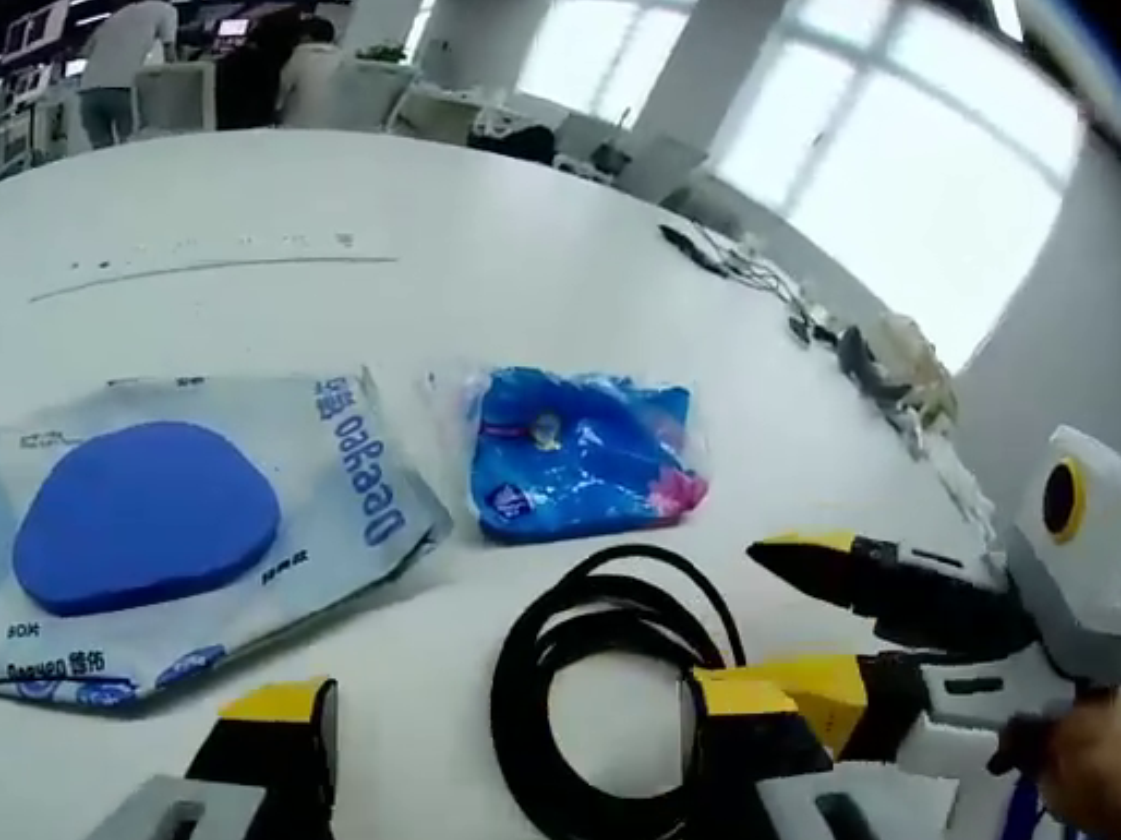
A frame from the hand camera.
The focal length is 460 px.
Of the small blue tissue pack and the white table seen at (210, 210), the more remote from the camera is the white table.
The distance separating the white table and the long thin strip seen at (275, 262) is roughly 14.2cm.
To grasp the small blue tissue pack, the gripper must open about 7.7cm.
